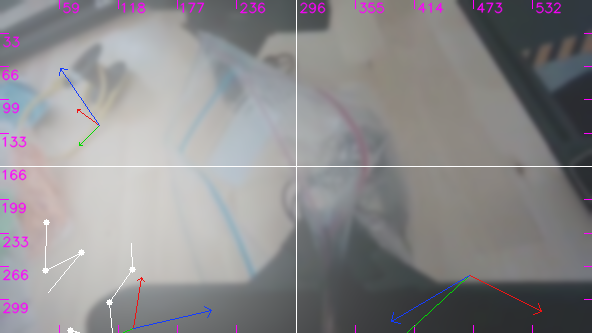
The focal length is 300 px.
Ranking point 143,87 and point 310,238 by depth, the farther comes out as point 143,87.
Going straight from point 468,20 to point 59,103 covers twenty inches.
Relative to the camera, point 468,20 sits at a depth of eleven inches.
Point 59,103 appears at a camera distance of sixteen inches.
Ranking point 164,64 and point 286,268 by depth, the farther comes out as point 164,64.
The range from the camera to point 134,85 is fifteen inches.
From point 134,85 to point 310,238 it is fifteen inches.
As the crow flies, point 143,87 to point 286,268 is fifteen inches.
